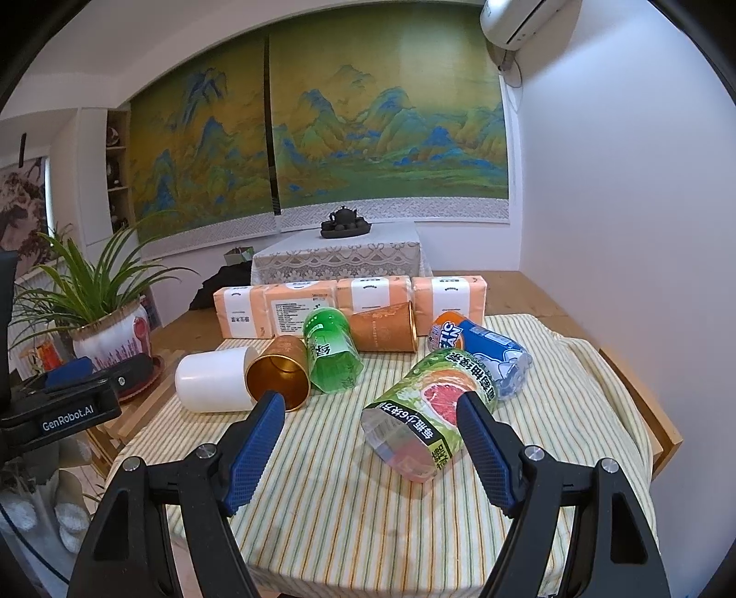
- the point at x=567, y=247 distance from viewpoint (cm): 109.0
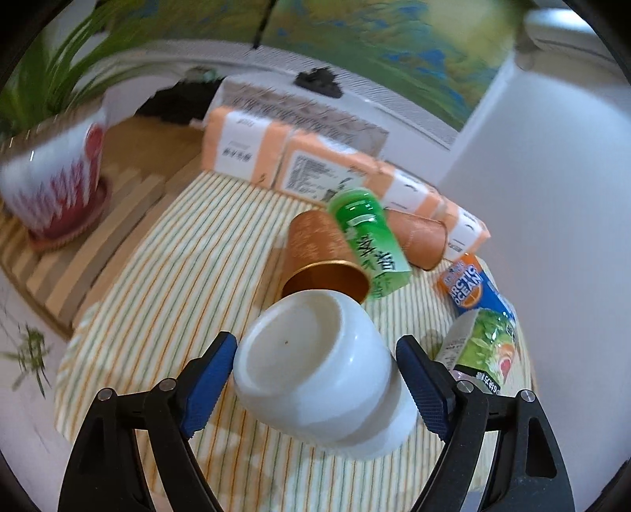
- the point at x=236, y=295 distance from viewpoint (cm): 20.4
